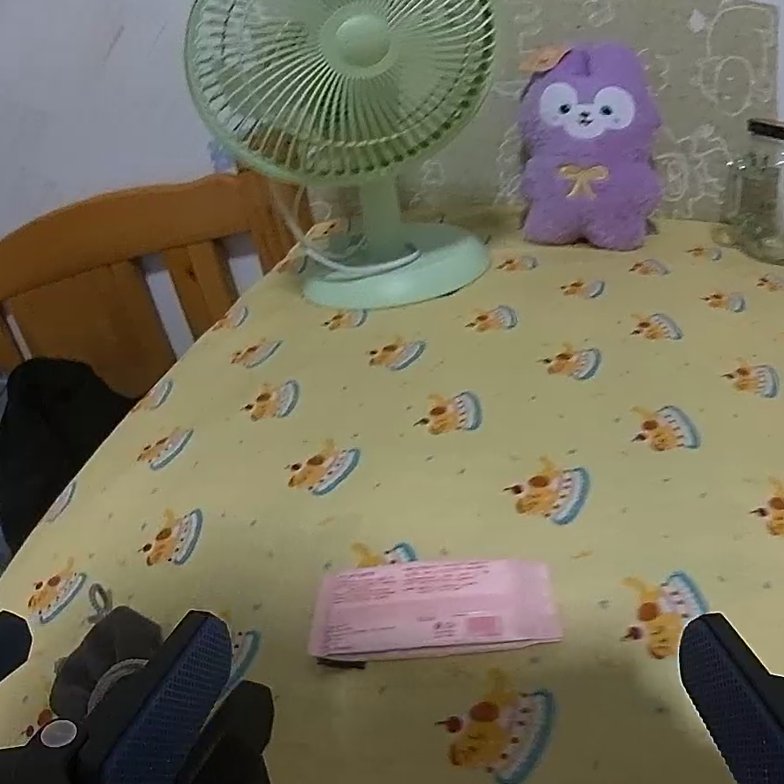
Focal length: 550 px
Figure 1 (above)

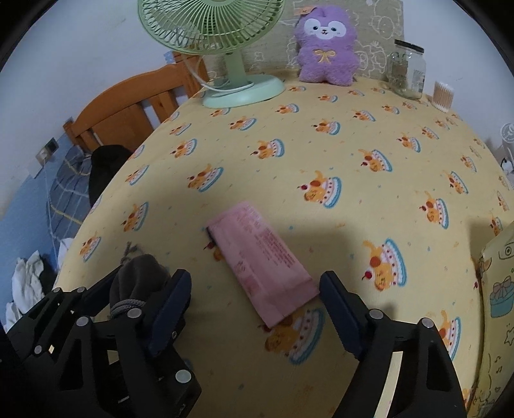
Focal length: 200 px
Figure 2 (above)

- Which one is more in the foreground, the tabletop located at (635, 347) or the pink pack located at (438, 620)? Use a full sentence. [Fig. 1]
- When the tabletop located at (635, 347) and the pink pack located at (438, 620) are compared by distance to the camera, the closer is the pink pack.
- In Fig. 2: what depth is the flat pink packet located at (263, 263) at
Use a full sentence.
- Relative to the camera, the flat pink packet located at (263, 263) sits at a depth of 12.4 centimetres.
